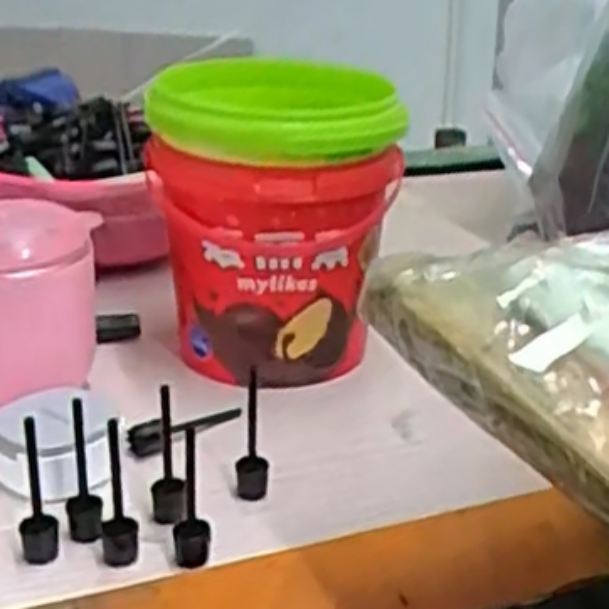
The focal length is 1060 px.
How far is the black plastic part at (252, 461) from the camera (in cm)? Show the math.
Edges: (252, 367), (251, 501)
Real size ≈ 6.0 cm
Size in pixels = √((252 - 251)² + (501 - 367)²) = 134 px
Distance = focal length · real size / size in pixels = 1060 · 6.0 / 134 = 47.5 cm
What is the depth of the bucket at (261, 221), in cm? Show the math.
Edges: (275, 58), (275, 387)
Real size ≈ 18.3 cm
Size in pixels = 387 - 58 = 329 px
Distance = focal length · real size / size in pixels = 1060 · 18.3 / 329 = 59.0 cm
